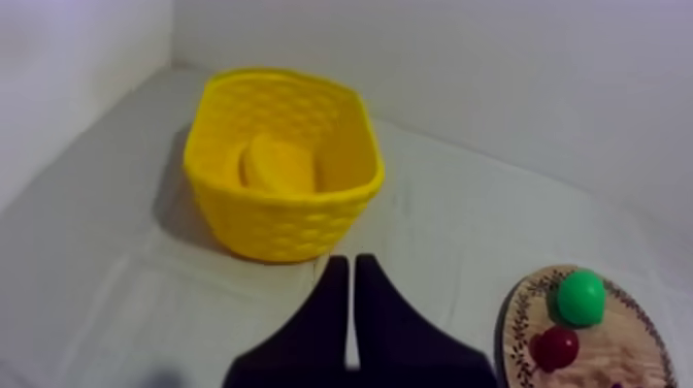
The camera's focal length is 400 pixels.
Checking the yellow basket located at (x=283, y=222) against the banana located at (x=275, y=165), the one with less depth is the yellow basket.
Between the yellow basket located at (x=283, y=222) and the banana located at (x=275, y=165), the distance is 0.18 meters.
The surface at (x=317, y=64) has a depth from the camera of 0.66 meters.
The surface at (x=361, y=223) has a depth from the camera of 0.51 meters.
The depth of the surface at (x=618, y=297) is 0.50 meters.
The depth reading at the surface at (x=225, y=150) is 0.51 meters.
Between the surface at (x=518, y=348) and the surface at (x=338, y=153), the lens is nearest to the surface at (x=518, y=348).
